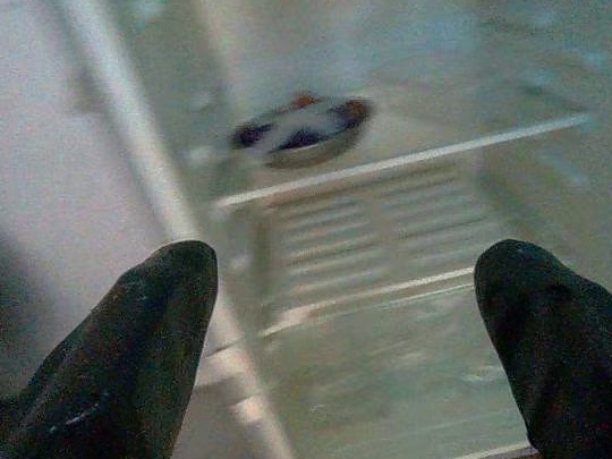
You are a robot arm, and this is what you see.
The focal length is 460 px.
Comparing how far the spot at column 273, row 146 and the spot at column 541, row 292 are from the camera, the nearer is the spot at column 541, row 292.
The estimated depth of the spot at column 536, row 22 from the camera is 48 cm.
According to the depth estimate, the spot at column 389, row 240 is 60 cm from the camera.
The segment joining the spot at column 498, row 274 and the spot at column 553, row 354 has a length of 2 cm.
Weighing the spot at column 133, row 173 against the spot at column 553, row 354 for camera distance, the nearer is the spot at column 553, row 354.
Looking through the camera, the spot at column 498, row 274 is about 9 cm away.
